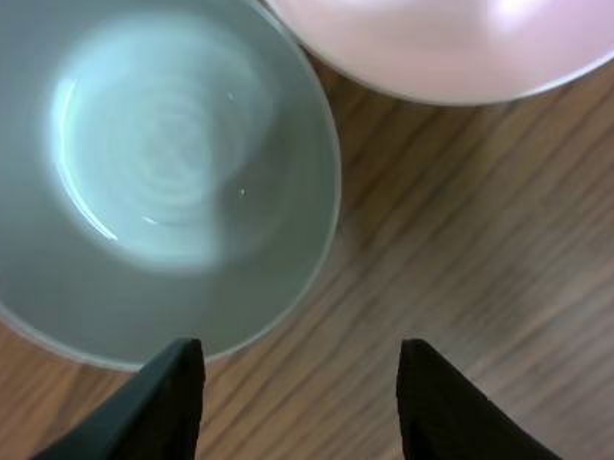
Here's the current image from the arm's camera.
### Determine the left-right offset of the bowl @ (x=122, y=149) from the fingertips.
2.5 inches to the left.

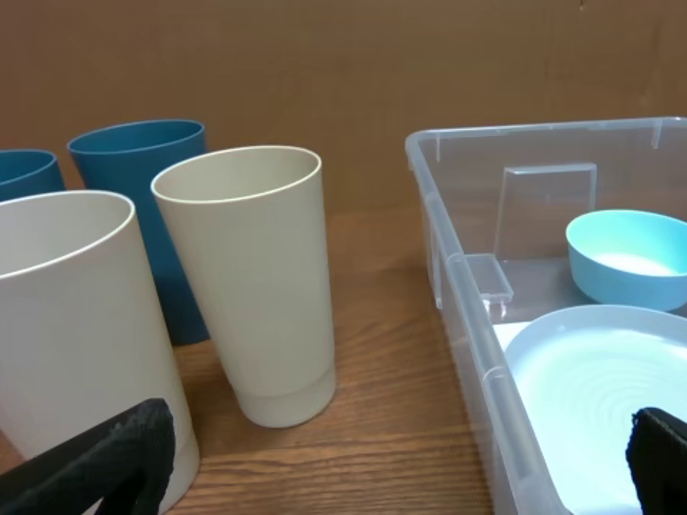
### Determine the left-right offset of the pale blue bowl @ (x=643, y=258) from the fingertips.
8.8 inches to the right.

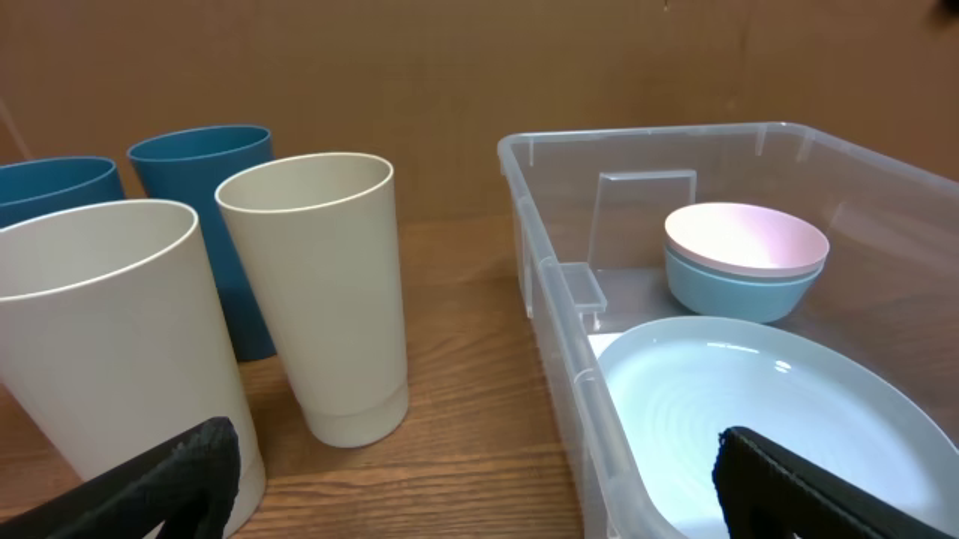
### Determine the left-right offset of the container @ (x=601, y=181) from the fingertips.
4.3 inches to the right.

